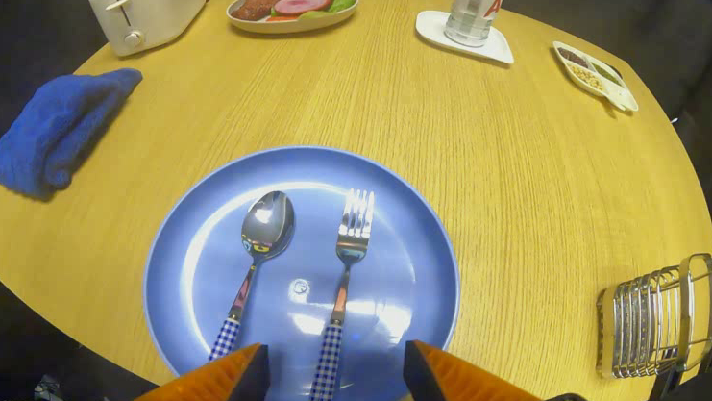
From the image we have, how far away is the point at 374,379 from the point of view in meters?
0.155

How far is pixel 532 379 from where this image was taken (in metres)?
0.160

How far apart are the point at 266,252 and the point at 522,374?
0.207m

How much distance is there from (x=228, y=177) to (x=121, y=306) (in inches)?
5.70

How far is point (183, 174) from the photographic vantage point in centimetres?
23.0

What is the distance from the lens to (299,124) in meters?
0.261

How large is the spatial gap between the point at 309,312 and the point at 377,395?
0.073m

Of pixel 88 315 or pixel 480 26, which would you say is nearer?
pixel 88 315

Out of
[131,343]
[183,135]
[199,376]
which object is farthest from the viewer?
[183,135]

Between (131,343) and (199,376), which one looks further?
(131,343)

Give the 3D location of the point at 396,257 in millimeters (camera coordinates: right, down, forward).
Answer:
(27, 42, 198)

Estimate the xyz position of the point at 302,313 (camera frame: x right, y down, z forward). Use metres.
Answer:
(-0.033, 0.079, 0.178)

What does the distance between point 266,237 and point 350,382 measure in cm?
11.7

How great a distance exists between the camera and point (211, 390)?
8.2 cm

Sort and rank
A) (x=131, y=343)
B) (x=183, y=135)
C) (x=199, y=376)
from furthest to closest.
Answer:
(x=183, y=135), (x=131, y=343), (x=199, y=376)

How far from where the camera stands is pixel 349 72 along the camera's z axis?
30.2 cm

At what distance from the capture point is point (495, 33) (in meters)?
0.380

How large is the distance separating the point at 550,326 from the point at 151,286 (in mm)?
283

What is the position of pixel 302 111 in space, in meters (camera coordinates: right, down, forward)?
(-0.048, -0.094, 0.270)

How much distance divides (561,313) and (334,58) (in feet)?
1.191

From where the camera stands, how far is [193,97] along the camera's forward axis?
280 mm

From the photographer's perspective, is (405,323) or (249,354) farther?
(405,323)

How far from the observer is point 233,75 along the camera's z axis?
0.298 m
